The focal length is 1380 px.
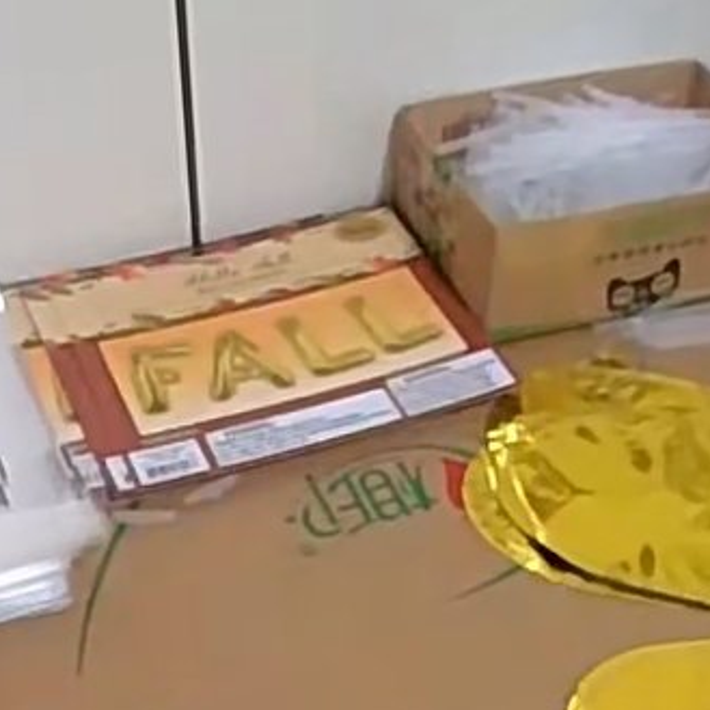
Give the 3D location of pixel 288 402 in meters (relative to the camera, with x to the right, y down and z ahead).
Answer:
(-0.032, 0.023, 0.659)

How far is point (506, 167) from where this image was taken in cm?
73.1

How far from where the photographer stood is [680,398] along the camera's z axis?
679 mm

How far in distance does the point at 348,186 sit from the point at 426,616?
0.292m

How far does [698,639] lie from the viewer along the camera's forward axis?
1.833ft

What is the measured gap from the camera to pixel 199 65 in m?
0.710

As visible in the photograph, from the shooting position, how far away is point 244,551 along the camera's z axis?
595 millimetres

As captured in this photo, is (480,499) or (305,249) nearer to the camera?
(480,499)

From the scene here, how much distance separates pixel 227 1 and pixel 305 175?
4.13 inches

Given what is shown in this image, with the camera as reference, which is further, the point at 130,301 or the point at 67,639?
the point at 130,301

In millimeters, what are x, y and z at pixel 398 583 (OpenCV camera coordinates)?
(18, 97, 582)

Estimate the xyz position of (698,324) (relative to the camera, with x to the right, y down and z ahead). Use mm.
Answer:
(178, -15, 723)

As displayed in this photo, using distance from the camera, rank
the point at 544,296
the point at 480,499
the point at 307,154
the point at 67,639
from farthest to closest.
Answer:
1. the point at 307,154
2. the point at 544,296
3. the point at 480,499
4. the point at 67,639

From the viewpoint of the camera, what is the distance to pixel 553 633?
55.8 cm

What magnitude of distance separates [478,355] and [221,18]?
0.690 ft

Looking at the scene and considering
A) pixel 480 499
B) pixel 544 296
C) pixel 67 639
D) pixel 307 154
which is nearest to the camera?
pixel 67 639

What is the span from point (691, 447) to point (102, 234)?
32.1 centimetres

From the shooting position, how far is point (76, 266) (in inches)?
28.92

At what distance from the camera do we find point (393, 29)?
2.506 ft

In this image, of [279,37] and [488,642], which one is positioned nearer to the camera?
[488,642]

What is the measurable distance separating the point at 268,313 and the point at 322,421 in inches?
3.41

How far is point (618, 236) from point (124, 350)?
9.77 inches

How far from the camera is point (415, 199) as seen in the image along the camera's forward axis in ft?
2.486
